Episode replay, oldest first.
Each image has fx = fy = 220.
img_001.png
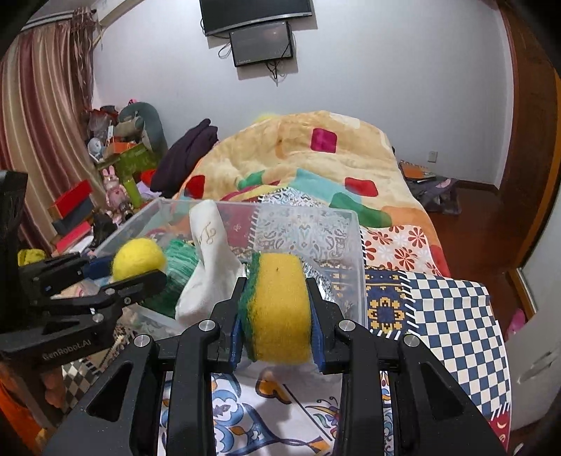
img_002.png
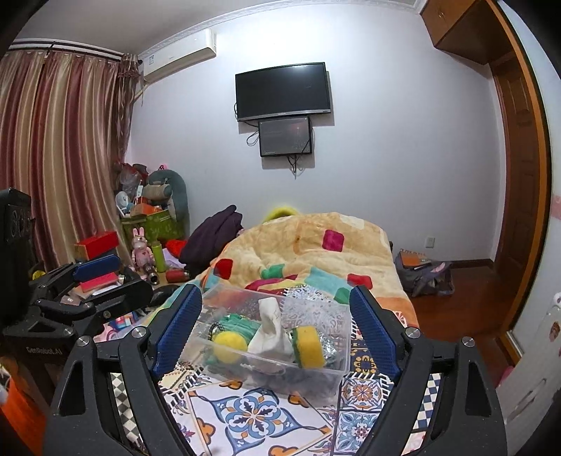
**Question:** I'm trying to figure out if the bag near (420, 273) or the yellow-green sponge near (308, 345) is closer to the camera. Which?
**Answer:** yellow-green sponge

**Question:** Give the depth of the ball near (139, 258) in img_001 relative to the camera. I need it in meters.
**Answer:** 0.140

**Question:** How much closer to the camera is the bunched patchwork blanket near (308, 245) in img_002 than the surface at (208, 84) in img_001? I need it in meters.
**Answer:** 0.409

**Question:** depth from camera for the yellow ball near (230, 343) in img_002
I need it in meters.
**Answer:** 0.269

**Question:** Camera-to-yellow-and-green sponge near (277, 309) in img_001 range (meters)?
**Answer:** 0.088

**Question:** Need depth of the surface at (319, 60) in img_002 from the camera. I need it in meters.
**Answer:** 1.301

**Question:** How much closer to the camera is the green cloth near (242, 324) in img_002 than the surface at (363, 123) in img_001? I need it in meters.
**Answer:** 0.364

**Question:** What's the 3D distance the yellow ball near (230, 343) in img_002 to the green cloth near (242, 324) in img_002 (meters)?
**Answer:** 0.070

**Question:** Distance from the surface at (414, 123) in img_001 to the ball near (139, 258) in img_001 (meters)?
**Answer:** 1.738

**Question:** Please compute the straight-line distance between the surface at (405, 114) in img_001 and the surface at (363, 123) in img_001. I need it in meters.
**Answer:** 0.867

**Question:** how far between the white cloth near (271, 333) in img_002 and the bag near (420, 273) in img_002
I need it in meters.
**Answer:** 1.407

